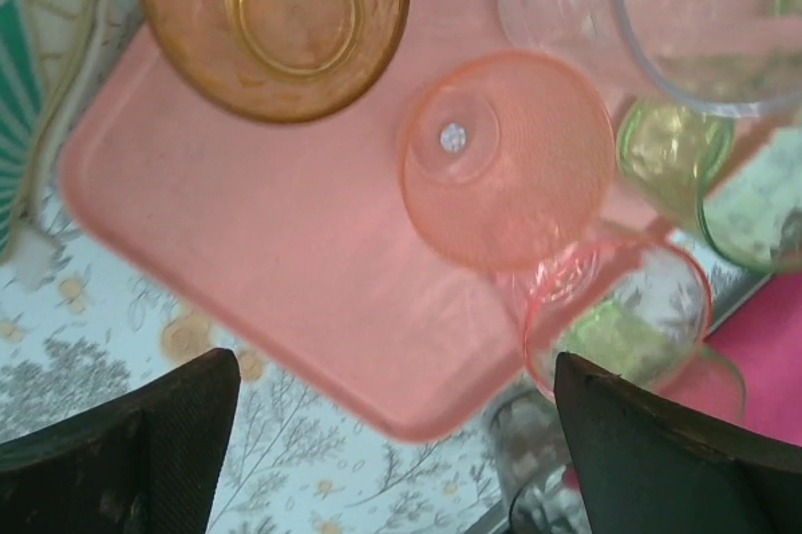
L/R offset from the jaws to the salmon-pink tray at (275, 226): 6 centimetres to the left.
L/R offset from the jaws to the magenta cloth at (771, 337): 22 centimetres to the right.
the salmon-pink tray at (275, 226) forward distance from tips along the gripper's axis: 13 centimetres.
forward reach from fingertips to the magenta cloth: 10 centimetres.
